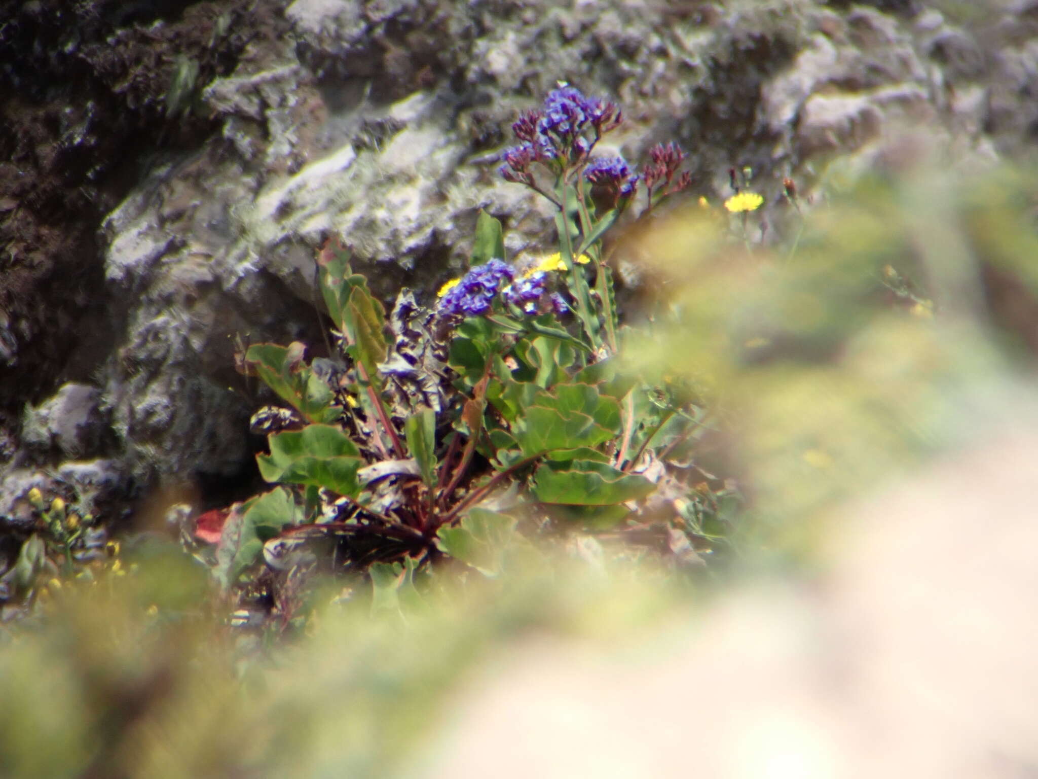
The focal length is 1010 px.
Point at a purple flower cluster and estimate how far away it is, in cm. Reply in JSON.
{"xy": [557, 131], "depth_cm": 67.7}
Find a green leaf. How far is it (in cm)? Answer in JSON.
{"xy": [588, 484], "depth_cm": 62.2}
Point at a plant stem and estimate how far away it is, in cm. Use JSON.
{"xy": [488, 487], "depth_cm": 68.5}
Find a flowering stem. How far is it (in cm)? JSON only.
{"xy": [576, 274], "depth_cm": 68.5}
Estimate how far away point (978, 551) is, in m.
0.436
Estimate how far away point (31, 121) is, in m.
0.860
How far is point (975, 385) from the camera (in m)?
0.500
